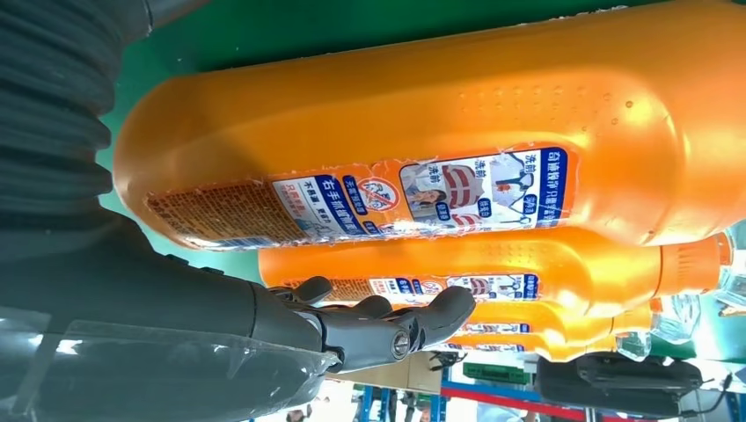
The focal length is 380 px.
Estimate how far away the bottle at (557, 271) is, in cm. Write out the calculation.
Real size ≈ 26.6 cm
Endpoints: (258, 257), (725, 279)
Apparent size = √((725 − 258)² + (279 − 257)²) = 468 px
Distance = focal length × real size ÷ apparent size = 380 × 26.6 ÷ 468 = 21.6 cm
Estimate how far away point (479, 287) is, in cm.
22.1
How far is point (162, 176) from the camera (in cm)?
15.8
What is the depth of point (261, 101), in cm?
14.2
